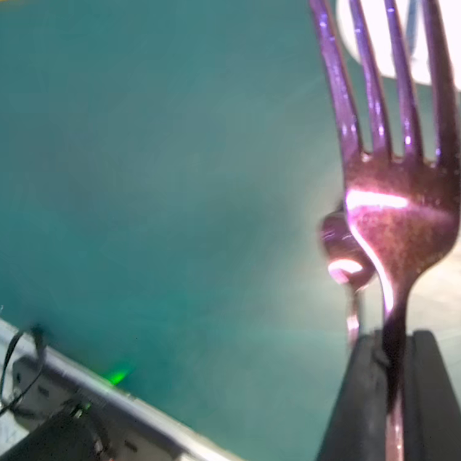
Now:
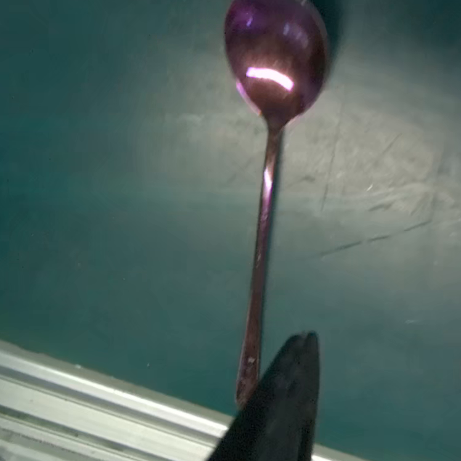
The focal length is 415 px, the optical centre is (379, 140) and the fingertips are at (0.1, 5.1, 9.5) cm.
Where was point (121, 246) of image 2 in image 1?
[271, 371]
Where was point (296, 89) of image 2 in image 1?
[363, 271]
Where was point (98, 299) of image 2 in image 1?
[258, 410]
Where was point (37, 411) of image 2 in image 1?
out of view
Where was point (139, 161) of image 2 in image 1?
[282, 313]
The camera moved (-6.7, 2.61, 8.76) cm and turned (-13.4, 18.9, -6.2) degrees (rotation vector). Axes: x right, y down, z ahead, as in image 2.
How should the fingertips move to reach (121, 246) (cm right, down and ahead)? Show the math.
Match in image 1: (271, 371)
Lens distortion: small
Without the rotation = (271, 371) rotated by (13.4, -18.9, 6.2) degrees = (103, 261)
Disparity in x = 103 - 121 = -18 px
Pixels from centre = 103 - 379 = -276 px
Depth = (focal length * move right - pixels from centre * move ahead) / disparity = (415 * (-6.7) - (-276) * 8.76) / (-18) = (-2780.5 - (-2417.76)) / (-18) = -362.74 / (-18) = 20.2 cm
Right of the camera: about -12.5 cm
Down from the camera: about 4.8 cm
Offset = (right, down, depth) - fingertips = (-12.5, 4.8, 20.2) - (0.1, 5.1, 9.5) = (-12.6, -0.3, 10.7) cm
Between the fingers? no
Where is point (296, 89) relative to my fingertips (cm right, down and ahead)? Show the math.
Match in image 1: (363, 271)
Lens distortion: small
Without the rotation = (363, 271) rotated by (13.4, -18.9, 6.2) degrees = (213, 165)
Disparity in x = 213 - 296 = -83 px
Pixels from centre = 213 - 379 = -166 px
Depth = (focal length * move right - pixels from centre * move ahead) / disparity = (415 * (-6.7) - (-166) * 8.76) / (-83) = (-2780.5 - (-1454.16)) / (-83) = -1326.34 / (-83) = 16.0 cm
Right of the camera: about -3.2 cm
Down from the camera: about -1.8 cm
Offset = (right, down, depth) - fingertips = (-3.2, -1.8, 16.0) - (0.1, 5.1, 9.5) = (-3.3, -6.9, 6.5) cm
Between the fingers? no
